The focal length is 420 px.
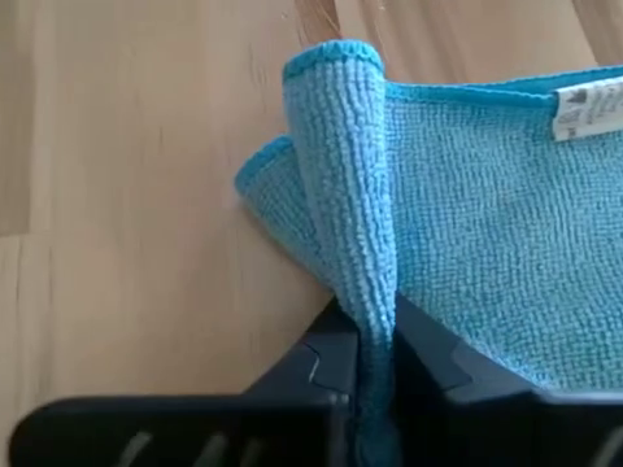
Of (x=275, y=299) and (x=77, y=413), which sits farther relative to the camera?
(x=275, y=299)

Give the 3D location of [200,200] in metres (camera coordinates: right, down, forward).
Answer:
(-0.026, -0.008, 0.100)

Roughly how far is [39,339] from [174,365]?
0.03 m

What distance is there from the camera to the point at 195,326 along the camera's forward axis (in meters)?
0.09

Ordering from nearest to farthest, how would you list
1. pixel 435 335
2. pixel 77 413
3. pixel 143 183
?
pixel 77 413
pixel 435 335
pixel 143 183

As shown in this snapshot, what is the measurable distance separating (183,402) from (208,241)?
6.4cm

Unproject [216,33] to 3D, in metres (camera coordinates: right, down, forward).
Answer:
(-0.025, -0.053, 0.112)

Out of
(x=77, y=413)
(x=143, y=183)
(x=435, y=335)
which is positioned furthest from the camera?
(x=143, y=183)

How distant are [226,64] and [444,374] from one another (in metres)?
0.09

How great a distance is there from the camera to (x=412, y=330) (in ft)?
0.26

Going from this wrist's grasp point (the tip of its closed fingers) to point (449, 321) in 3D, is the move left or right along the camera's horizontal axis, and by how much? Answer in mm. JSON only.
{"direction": "right", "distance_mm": 19}

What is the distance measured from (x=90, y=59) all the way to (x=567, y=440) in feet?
0.40

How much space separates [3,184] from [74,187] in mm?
15

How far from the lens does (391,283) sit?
9.1cm

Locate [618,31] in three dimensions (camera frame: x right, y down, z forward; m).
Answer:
(0.095, -0.062, 0.126)

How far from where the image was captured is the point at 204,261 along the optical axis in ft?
0.32

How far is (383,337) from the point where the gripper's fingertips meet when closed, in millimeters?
22

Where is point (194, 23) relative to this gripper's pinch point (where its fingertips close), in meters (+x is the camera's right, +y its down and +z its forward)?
(-0.046, -0.074, 0.003)

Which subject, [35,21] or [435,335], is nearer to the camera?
[435,335]

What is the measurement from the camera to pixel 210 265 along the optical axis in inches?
3.77

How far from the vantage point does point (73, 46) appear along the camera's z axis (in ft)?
0.35

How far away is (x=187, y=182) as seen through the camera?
0.10 metres

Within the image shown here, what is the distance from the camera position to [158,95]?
0.346ft

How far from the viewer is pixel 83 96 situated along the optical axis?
0.10 metres

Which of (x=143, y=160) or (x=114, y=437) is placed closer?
(x=114, y=437)

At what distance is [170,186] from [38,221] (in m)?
0.03
